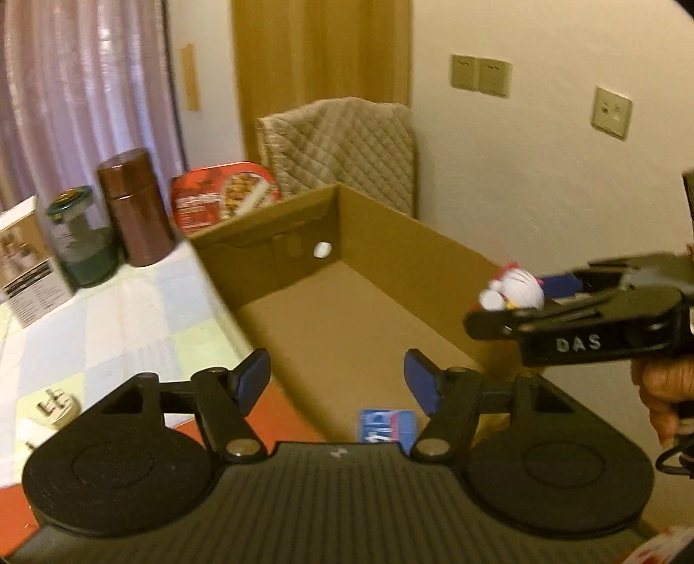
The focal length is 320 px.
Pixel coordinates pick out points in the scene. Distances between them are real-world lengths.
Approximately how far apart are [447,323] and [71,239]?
59.9 centimetres

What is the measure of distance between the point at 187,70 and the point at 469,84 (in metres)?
0.803

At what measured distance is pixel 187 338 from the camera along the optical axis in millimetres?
391

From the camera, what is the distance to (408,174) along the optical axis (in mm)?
857

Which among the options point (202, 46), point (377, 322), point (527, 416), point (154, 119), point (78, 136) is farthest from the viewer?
point (154, 119)

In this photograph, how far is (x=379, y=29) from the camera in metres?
0.659

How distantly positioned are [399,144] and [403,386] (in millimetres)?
666

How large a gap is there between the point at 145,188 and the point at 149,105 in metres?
0.982

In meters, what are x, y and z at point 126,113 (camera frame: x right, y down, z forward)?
(-0.875, -0.672, 1.001)

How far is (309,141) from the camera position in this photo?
2.186 ft

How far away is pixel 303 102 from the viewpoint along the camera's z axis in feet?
2.173

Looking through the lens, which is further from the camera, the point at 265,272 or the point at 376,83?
the point at 376,83

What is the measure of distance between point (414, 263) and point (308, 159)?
421mm

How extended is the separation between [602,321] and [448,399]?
3.36 inches

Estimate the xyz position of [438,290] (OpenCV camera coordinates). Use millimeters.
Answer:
(113, 16, 359)

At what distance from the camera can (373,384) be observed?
33.9 cm

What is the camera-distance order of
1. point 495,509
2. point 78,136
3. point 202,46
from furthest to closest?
point 78,136
point 202,46
point 495,509

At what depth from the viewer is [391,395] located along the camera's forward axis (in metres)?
0.327

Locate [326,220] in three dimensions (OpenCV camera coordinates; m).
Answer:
(-0.018, -0.078, 0.451)

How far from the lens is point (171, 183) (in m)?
0.535

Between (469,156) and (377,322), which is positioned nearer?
(377,322)

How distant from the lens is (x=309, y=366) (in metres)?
0.358

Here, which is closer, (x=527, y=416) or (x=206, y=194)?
(x=527, y=416)
